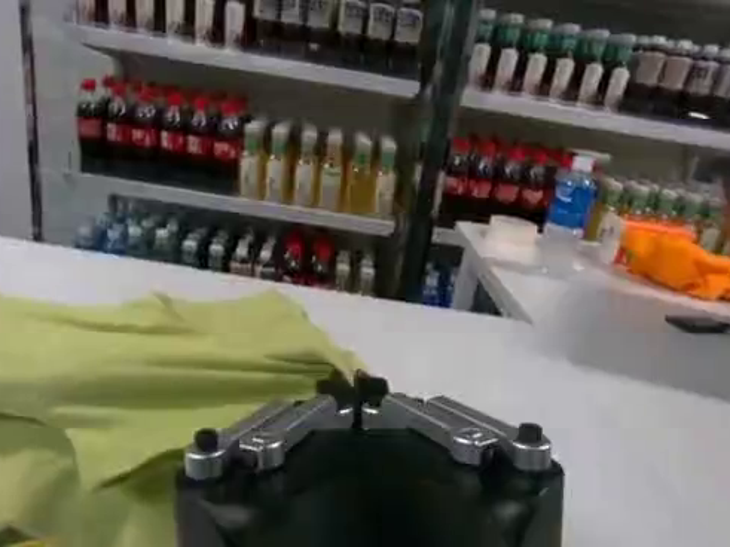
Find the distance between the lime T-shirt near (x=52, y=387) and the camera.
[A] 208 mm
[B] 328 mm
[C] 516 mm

[B] 328 mm

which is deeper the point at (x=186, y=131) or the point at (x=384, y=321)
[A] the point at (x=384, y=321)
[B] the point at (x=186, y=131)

[B] the point at (x=186, y=131)

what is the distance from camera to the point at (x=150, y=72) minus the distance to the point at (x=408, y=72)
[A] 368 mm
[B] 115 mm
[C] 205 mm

[C] 205 mm

